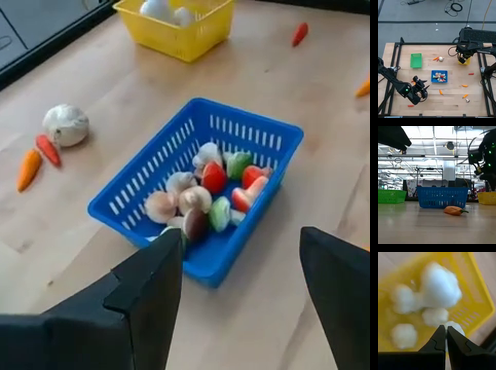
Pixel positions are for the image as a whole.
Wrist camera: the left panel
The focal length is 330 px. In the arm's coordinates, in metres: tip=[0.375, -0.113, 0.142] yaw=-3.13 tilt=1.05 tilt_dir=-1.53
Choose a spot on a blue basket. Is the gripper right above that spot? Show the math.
Blue basket: at (135, 201)
Spot straight below the gripper: (236, 359)
Error right in the picture ≈ -0.081 m
Error up in the picture ≈ 0.120 m
Picture right, in the arm's axes = (cos(yaw), sin(yaw)) = (cos(-3.13), sin(-3.13)) = (-1.000, -0.012)
Picture up, in the arm's axes = (-sin(yaw), cos(yaw)) = (0.012, -1.000)
Move = error right × picture right + error up × picture up = -0.081 × (-1.000, -0.012) + 0.120 × (0.012, -1.000) = (0.082, -0.119) m
Goal = tip + move = (0.375, -0.113) + (0.082, -0.119) = (0.457, -0.232) m
Distance to move = √(0.082² + (-0.119)²) = 0.145 m
Lined up (within 0.02 m)? 0.145 ≥ 0.02, so no
